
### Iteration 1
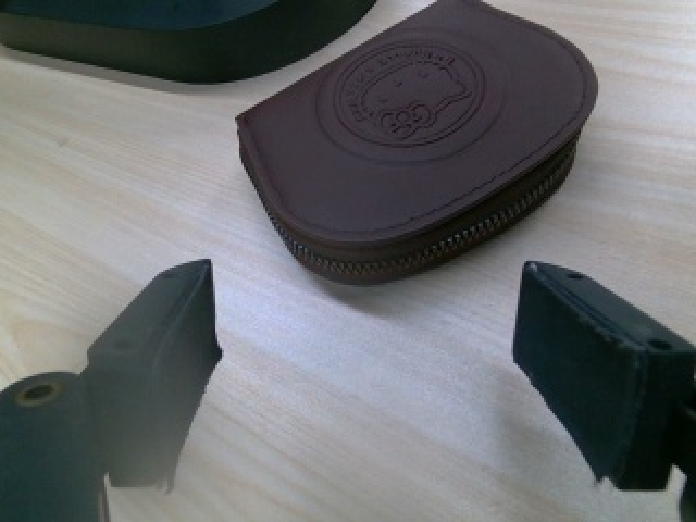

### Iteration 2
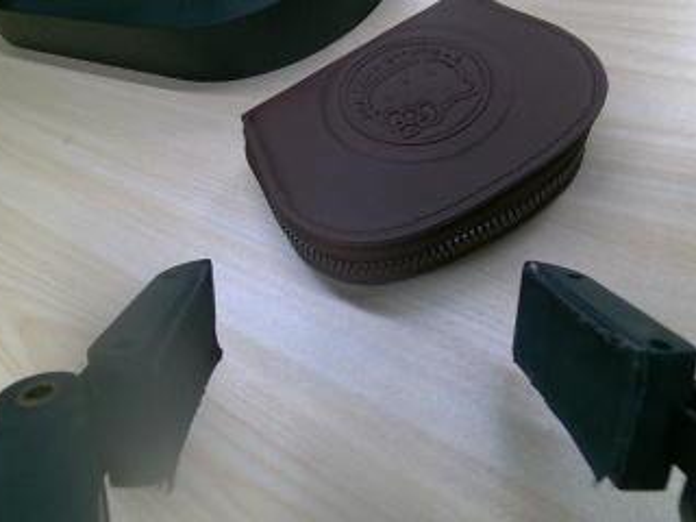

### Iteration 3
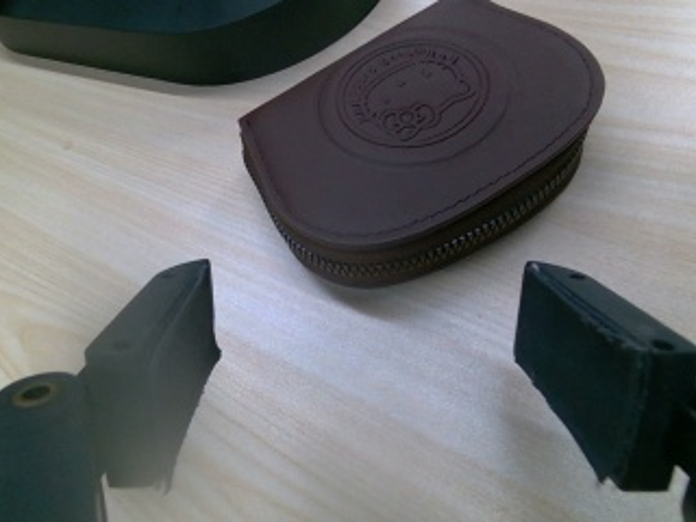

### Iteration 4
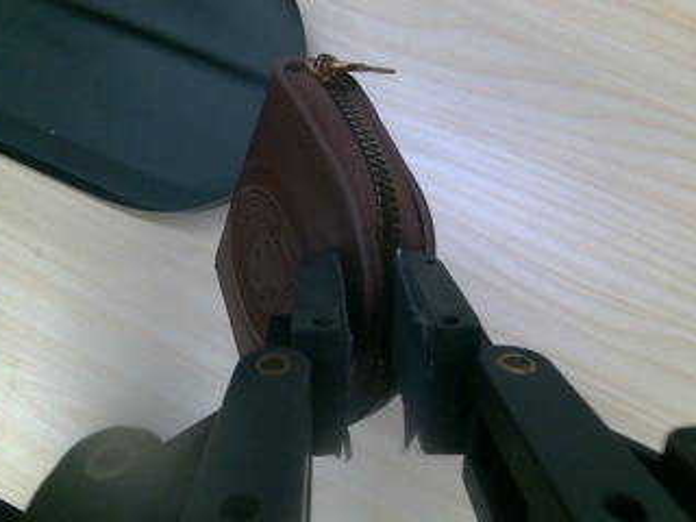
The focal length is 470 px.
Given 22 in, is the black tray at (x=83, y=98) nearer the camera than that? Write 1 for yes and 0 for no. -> 1
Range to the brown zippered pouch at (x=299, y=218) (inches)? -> 5.0 in
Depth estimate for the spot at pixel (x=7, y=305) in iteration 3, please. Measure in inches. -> 7.1 in
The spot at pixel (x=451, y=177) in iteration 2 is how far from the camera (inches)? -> 5.3 in
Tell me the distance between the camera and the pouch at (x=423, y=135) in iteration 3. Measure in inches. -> 5.6 in
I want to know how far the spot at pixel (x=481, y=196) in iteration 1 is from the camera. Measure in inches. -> 5.1 in
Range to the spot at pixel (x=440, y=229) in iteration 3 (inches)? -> 5.1 in
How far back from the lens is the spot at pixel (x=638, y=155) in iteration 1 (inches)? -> 6.1 in
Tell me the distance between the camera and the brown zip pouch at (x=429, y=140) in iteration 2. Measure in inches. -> 5.5 in
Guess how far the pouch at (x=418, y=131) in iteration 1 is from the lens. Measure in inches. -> 5.7 in
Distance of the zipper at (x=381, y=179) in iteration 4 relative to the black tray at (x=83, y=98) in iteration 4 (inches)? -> 9.0 in
